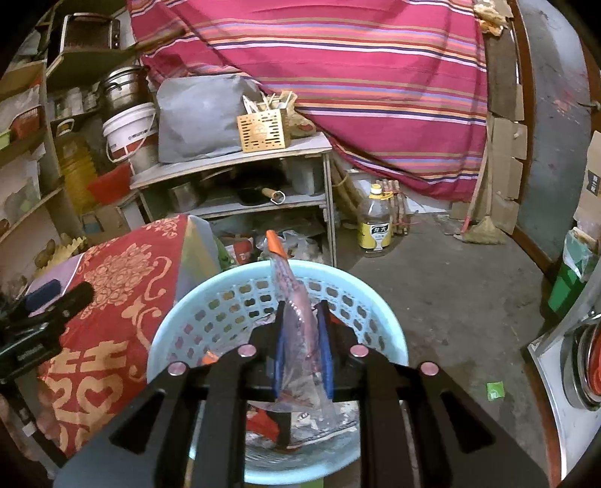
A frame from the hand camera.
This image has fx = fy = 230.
Before the grasp: does the bottle at x=374, y=209 fit within a 4 inches grip aperture? (Y/N)
N.
Range to the red bowl at x=109, y=187? Reply in plain English.
Measured from the camera, the red bowl at x=109, y=187 is 26.3 inches away.
Estimate how far from the lens the bottle at x=374, y=209 is. Reply in plain English.
The distance from the camera to the bottle at x=374, y=209 is 37.7 inches.
